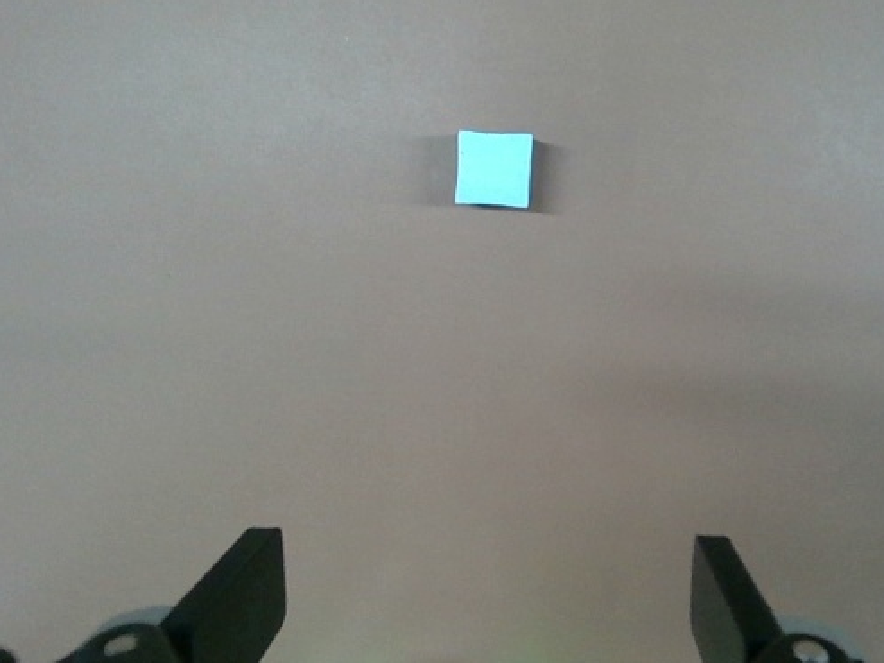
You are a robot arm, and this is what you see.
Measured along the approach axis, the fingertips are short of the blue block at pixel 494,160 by 41 centimeters.
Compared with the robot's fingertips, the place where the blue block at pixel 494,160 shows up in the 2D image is higher.
